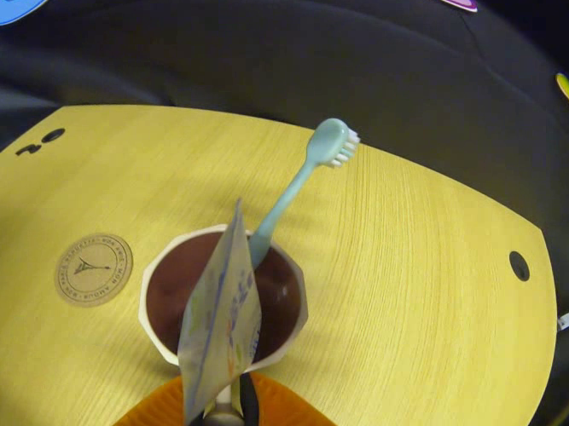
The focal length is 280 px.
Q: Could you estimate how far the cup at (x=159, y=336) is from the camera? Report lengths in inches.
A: 3.6 inches
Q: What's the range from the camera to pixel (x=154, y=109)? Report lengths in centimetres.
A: 43.1 centimetres
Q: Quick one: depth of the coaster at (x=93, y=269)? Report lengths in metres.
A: 0.210 metres
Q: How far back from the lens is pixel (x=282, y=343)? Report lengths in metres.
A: 0.104 metres
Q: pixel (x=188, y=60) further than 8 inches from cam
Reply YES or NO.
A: YES
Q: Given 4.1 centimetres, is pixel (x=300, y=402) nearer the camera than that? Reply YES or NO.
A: NO
